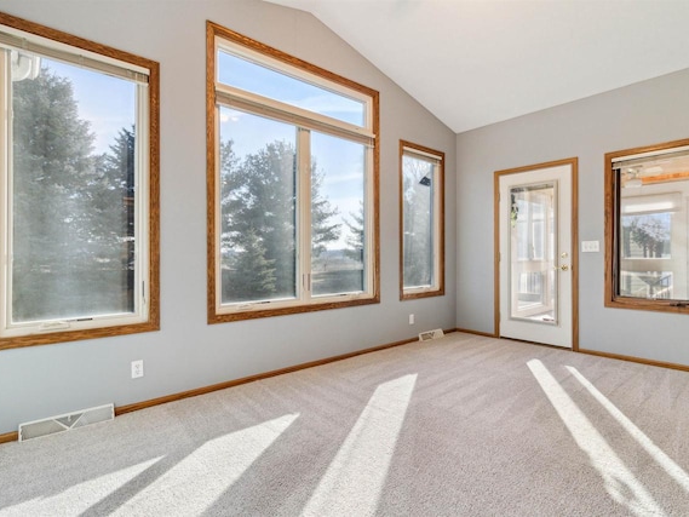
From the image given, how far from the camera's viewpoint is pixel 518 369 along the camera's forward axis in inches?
144

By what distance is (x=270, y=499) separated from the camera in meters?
1.72

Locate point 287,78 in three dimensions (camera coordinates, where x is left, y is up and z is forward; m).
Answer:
(0.55, 1.73, 3.63)

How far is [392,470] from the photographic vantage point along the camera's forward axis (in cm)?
195

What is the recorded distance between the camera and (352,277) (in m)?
4.22

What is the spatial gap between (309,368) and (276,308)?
694mm

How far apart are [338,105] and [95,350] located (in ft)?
10.4

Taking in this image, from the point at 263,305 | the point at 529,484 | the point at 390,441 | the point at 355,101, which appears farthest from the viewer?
the point at 355,101

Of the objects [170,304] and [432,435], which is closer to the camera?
[432,435]

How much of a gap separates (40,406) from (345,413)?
1.93 meters

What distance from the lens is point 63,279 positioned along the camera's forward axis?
2.47 metres

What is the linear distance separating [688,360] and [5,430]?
5402 mm

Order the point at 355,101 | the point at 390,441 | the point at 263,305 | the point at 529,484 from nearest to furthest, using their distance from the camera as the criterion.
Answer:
the point at 529,484 → the point at 390,441 → the point at 263,305 → the point at 355,101

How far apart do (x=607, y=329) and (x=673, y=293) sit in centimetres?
68

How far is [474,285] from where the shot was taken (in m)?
5.22

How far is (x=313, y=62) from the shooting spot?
376 cm

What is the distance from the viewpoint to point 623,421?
252 cm

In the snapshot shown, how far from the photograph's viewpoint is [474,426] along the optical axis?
246 cm

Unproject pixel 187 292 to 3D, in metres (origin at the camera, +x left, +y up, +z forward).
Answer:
(1.22, -0.26, 2.92)

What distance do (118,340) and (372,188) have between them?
2877 millimetres

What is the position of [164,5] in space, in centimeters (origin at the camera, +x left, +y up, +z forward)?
(134, 188, 279)

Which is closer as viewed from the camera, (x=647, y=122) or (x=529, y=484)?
(x=529, y=484)

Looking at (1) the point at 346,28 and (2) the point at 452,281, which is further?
(2) the point at 452,281
